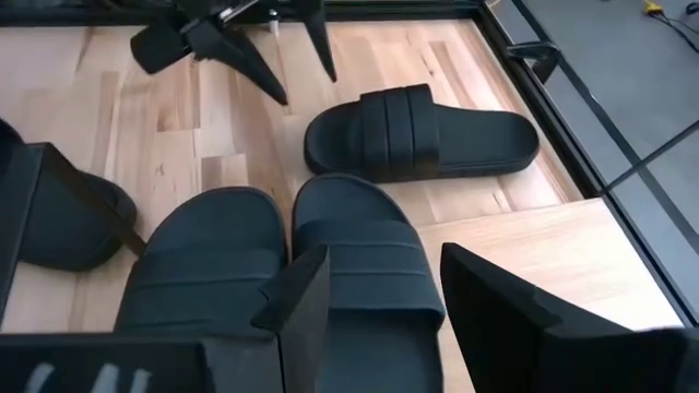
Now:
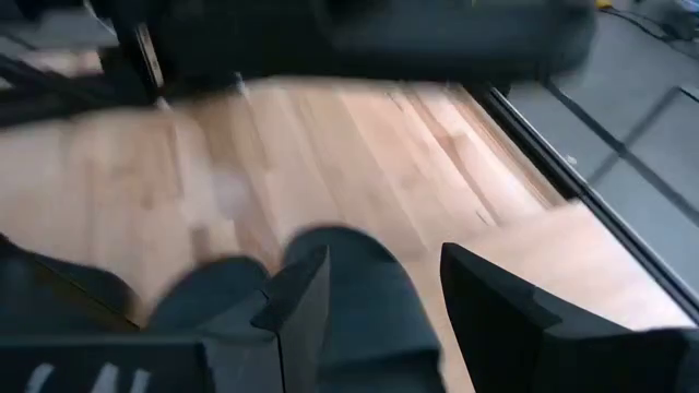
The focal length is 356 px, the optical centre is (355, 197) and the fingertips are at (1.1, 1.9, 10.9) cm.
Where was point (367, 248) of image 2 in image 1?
[382, 205]
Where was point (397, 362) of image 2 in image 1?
[397, 319]
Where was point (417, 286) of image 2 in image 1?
[427, 250]
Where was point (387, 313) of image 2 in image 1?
[395, 270]
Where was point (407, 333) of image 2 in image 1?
[413, 293]
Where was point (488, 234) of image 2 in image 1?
[503, 216]
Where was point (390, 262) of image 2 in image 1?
[402, 222]
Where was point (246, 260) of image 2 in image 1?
[254, 194]
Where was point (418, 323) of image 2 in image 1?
[424, 285]
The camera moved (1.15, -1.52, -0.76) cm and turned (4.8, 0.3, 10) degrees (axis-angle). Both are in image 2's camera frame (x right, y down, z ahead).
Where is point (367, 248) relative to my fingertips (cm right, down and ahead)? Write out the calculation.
Match in image 1: (382, 205)
Lens distortion: small
Corrected for the turn = (382, 205) rotated by (-4.8, -0.3, -10) degrees = (384, 230)
Disparity in y = 230 - 248 = -18 px
Pixels from centre = 230 - 197 = 33 px
Depth = (focal length · move down - pixels from centre · move ahead) / disparity = (356 · (-1.52) - 33 · (-0.76)) / (-18) = (-541.12 - (-25.08)) / (-18) = -516.04 / (-18) = 28.7 cm
Right of the camera = (x - centre x) · depth / focal length = (367 - 355) · 28.7 / 356 = 1.0 cm
Down from the camera = (y - centre y) · depth / focal length = (248 - 197) · 28.7 / 356 = 4.1 cm
From the fingertips = (right, down, depth) - fingertips = (1.0, 4.1, 28.7) - (1.1, 1.9, 10.9) = (-0.1, 2.2, 17.8) cm
Between the fingers? no
